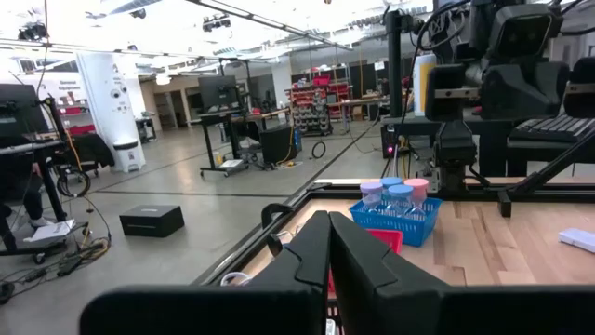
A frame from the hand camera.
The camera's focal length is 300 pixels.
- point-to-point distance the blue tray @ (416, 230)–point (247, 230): 195.1cm.
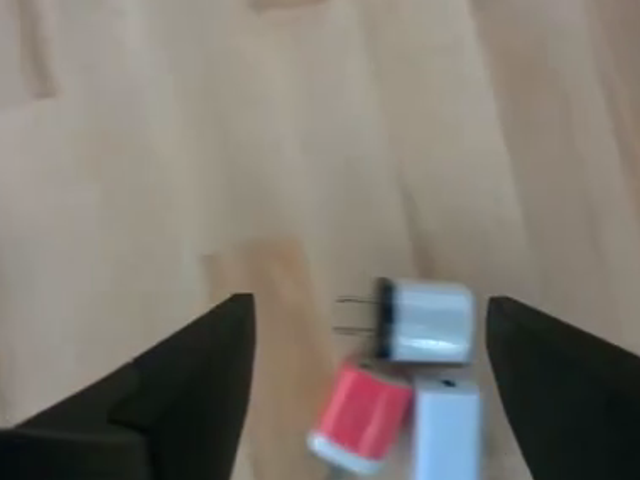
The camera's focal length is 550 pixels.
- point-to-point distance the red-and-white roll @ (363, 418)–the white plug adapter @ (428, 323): 4.7cm.
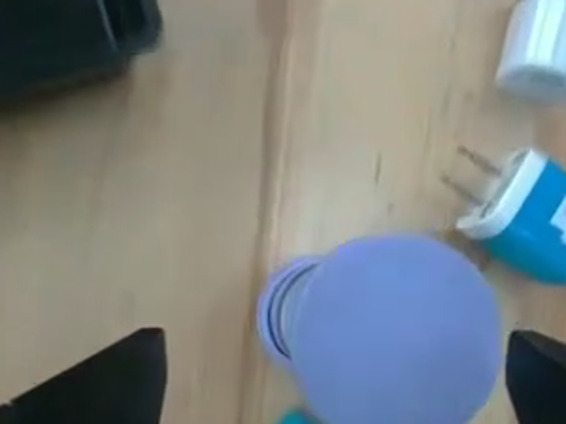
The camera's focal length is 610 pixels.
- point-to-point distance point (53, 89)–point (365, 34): 13.0cm.
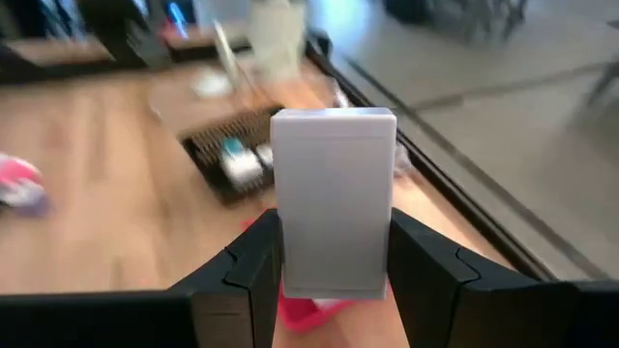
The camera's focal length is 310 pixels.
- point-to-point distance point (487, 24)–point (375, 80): 156.3cm.
